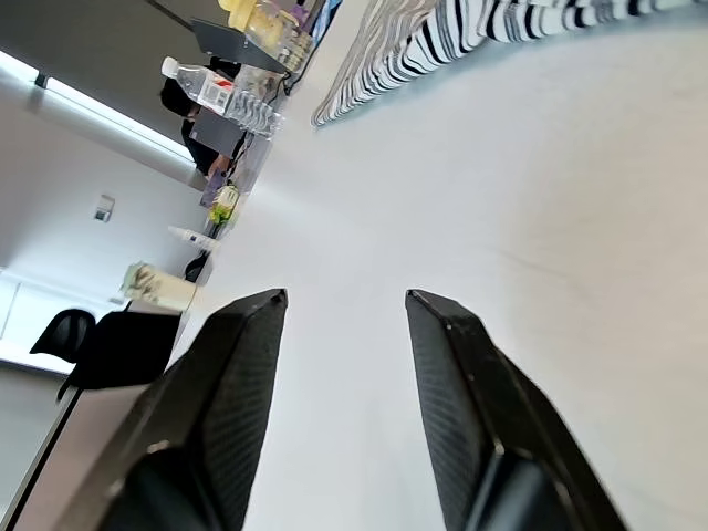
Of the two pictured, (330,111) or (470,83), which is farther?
(330,111)

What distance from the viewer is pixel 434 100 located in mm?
192

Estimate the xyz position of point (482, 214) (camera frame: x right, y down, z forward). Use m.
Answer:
(0.050, -0.027, 0.132)

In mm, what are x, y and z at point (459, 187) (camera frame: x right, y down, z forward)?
(46, -43, 149)

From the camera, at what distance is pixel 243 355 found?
0.221ft

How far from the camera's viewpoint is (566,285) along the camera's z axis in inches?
3.83

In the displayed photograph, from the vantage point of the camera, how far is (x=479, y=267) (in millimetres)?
125

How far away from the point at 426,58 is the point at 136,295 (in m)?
0.820

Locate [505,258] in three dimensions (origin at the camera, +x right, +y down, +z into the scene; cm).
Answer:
(5.2, -0.9, 11.7)

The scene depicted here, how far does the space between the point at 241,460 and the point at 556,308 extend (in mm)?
91

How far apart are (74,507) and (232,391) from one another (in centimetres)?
2.6

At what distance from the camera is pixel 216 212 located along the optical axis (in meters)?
0.845

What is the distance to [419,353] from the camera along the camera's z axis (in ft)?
0.304

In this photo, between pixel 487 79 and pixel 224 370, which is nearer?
pixel 224 370

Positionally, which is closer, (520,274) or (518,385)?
(518,385)

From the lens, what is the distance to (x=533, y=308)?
103 mm

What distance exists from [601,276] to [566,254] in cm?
1.1

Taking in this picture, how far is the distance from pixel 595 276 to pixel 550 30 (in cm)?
10.6

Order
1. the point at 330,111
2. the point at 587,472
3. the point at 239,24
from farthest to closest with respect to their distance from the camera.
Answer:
the point at 239,24 > the point at 330,111 > the point at 587,472

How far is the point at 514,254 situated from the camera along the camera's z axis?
0.114m

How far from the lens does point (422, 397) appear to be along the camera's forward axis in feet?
0.301

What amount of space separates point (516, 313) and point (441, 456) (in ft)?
0.179

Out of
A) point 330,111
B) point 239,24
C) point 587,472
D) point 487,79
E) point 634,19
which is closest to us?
point 587,472
